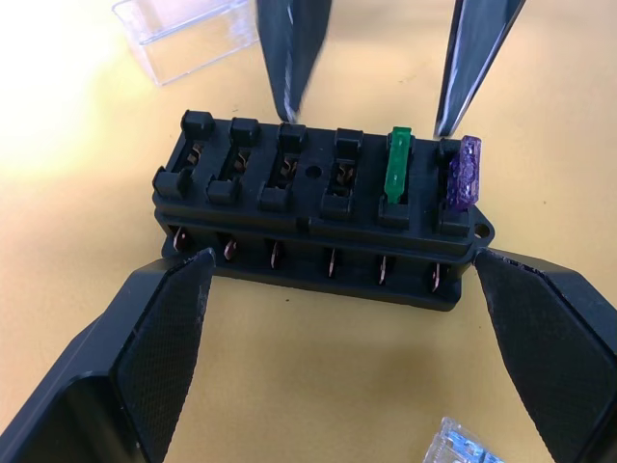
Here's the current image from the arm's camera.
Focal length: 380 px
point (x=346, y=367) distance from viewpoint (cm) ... 11
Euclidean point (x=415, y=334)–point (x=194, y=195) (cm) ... 8
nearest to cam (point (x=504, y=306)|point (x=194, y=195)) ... point (x=504, y=306)
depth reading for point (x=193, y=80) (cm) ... 18
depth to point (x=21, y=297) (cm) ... 13
